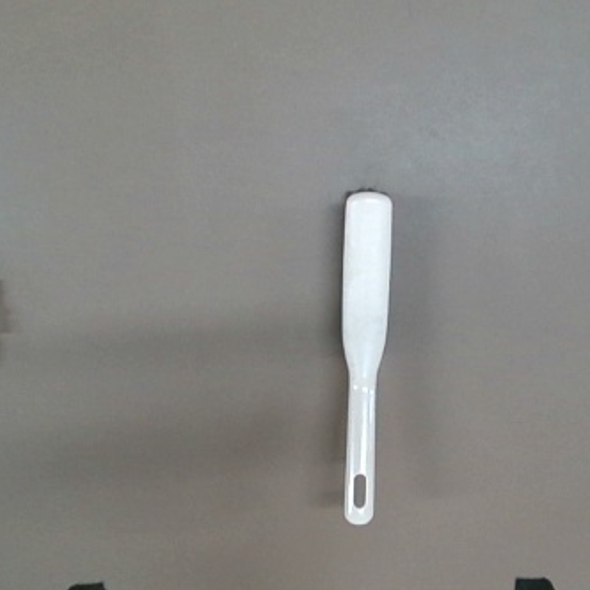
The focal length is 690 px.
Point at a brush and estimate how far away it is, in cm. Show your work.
Location: (365, 331)
Opposite edges: (360, 525), (368, 191)
Size in pixels = sqrt((368 - 360)^2 + (525 - 191)^2) = 334 px
Actual size: about 28.5 cm
Distance = focal length * actual size / size in pixels = 690 * 28.5 / 334 = 58.9 cm
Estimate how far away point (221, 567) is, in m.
0.679
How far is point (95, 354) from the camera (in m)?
0.638
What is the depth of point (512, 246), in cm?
61.8
